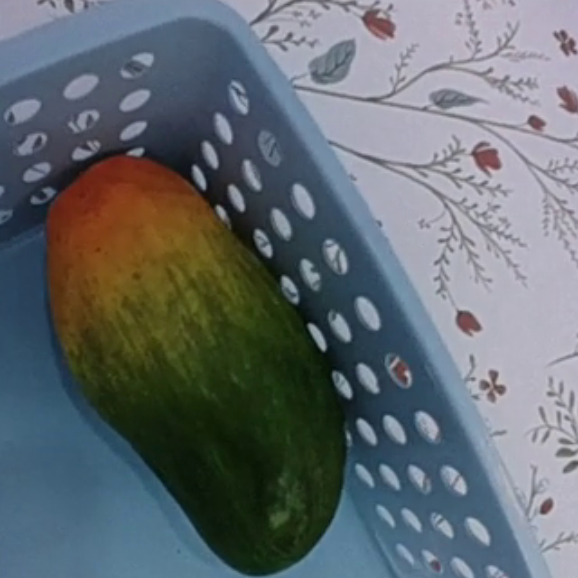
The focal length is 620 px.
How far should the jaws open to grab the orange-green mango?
5 cm
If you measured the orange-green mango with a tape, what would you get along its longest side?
11 cm
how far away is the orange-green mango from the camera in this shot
14 cm
